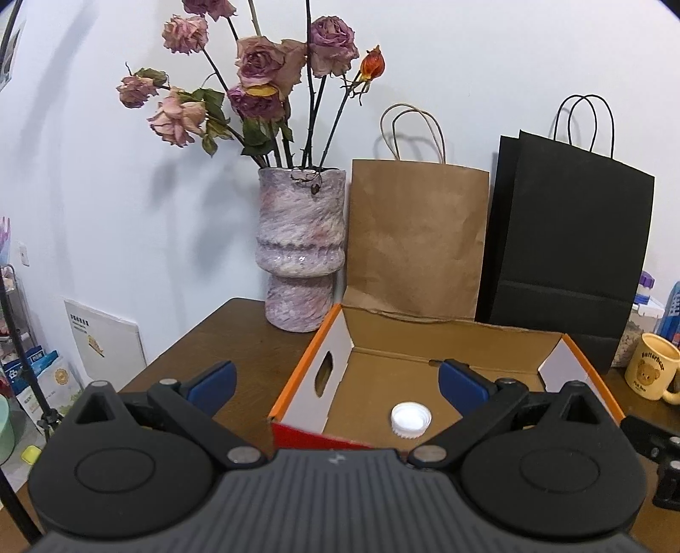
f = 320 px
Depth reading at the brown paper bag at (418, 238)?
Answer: 43.4 cm
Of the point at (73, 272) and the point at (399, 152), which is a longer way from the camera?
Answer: the point at (73, 272)
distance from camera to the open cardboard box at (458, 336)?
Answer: 39.4 cm
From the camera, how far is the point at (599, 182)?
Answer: 30.4 cm
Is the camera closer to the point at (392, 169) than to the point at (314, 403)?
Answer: no
